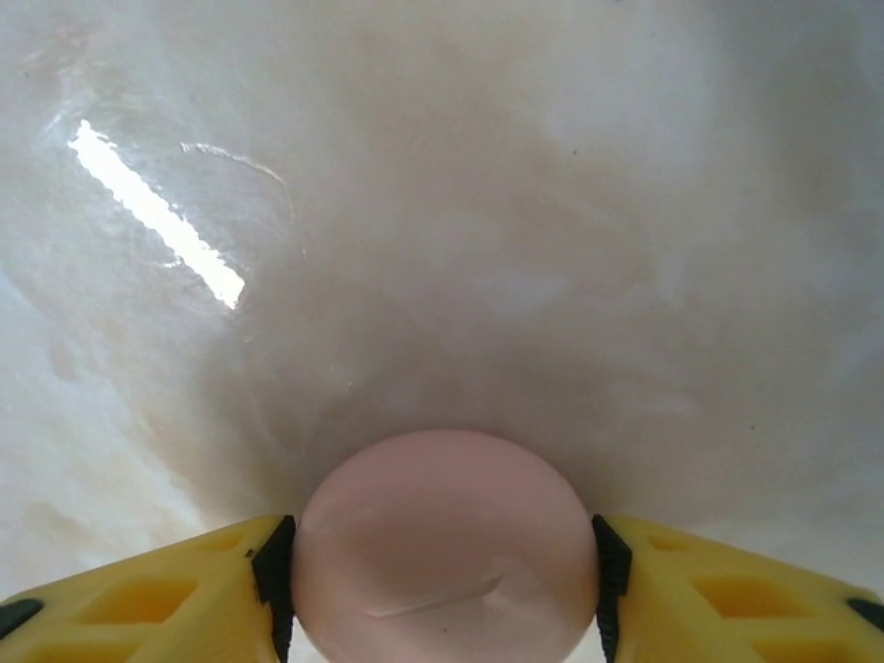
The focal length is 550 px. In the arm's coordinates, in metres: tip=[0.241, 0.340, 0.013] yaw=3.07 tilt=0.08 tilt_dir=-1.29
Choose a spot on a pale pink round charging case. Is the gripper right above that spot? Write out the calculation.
Pale pink round charging case: at (442, 511)
Going straight down, the gripper lands at: (445, 542)
Gap right in the picture ≈ 0.000 m
Gap up in the picture ≈ 0.015 m
Picture right, in the arm's axes = (cos(yaw), sin(yaw)) = (cos(3.07), sin(3.07)) = (-0.997, 0.072)
Picture up, in the arm's axes = (-sin(yaw), cos(yaw)) = (-0.072, -0.997)
Move = gap right · picture right + gap up · picture up = 0.000 · (-0.997, 0.072) + 0.015 · (-0.072, -0.997) = (-0.001, -0.015) m
New position = tip + move = (0.241, 0.340) + (-0.001, -0.015) = (0.240, 0.325) m
Length of the move = √((-0.001)² + (-0.015)²) = 0.015 m
Lined up (within 0.02 m)? 0.015 < 0.02, so yes
